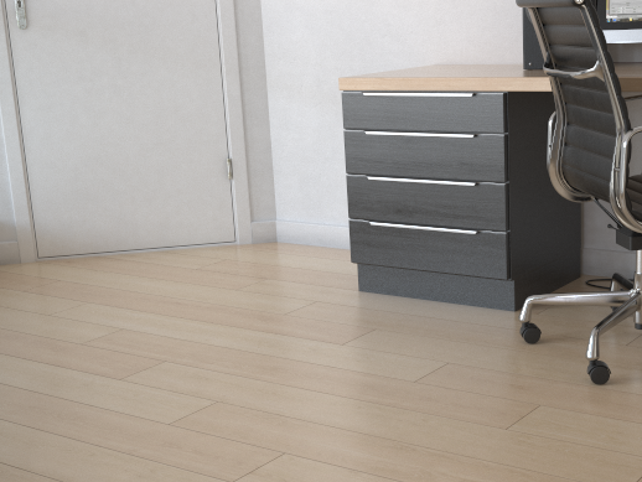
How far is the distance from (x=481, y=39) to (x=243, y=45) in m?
1.10

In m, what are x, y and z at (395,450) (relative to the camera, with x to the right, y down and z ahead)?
(0.17, 0.48, 2.47)

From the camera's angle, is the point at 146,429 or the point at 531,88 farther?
the point at 531,88

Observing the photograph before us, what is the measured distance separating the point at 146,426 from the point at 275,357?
0.58 m

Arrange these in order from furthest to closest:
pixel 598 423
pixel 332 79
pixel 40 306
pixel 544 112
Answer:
pixel 332 79
pixel 40 306
pixel 544 112
pixel 598 423

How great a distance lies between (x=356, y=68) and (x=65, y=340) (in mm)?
1624

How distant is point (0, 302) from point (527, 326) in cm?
196

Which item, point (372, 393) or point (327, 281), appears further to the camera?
point (327, 281)

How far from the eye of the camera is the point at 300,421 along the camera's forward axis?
2.69 metres

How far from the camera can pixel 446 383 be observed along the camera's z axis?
9.48 ft

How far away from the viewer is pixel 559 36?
9.66 ft

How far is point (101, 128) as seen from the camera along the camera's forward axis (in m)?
4.63

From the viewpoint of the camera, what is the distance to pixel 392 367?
3.05 metres

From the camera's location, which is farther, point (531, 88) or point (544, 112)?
point (544, 112)

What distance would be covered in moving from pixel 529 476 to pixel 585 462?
5.5 inches

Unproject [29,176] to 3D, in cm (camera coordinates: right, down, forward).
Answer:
(-120, -26, 463)

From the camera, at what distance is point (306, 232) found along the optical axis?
4.69 meters

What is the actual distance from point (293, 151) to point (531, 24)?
1.40m

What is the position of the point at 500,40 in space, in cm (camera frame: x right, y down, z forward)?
(65, -72, 397)

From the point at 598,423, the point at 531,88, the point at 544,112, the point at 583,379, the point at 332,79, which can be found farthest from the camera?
the point at 332,79

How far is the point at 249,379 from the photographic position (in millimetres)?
3023

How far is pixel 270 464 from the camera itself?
245 centimetres

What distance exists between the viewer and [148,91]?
4.62 meters
